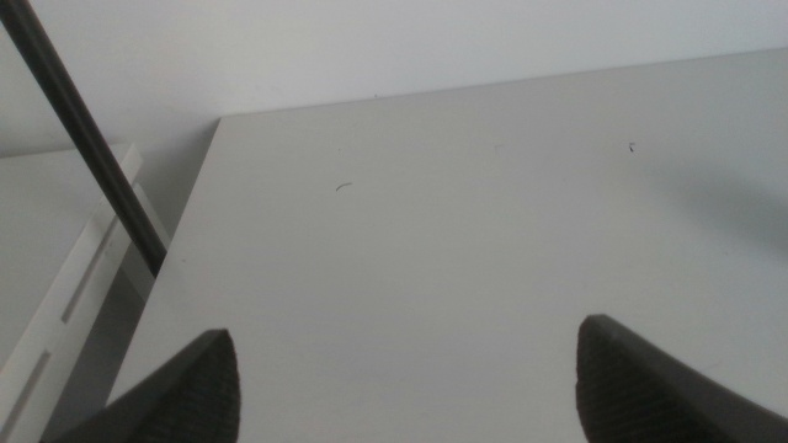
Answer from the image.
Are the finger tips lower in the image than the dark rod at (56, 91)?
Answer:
Yes.
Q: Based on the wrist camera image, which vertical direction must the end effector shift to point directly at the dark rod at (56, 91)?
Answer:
Up.
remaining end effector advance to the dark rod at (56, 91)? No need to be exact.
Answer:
28 centimeters.
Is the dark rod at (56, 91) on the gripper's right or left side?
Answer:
Left.
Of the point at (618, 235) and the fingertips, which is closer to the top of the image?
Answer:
The point at (618, 235).
